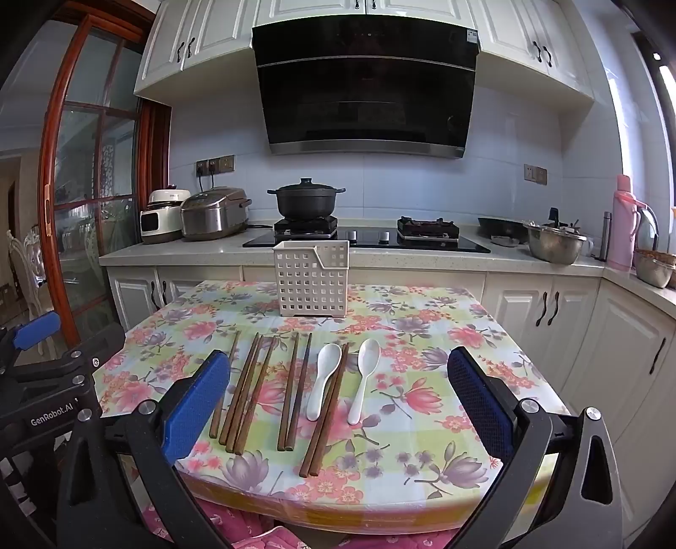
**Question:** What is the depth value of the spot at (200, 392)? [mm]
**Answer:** 80 millimeters.

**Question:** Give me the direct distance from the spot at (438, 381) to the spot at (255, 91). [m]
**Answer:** 1.472 meters.

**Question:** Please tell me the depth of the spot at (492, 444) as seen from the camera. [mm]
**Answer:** 62 millimeters.

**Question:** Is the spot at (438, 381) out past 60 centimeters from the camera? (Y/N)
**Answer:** N.

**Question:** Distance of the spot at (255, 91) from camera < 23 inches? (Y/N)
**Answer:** N.

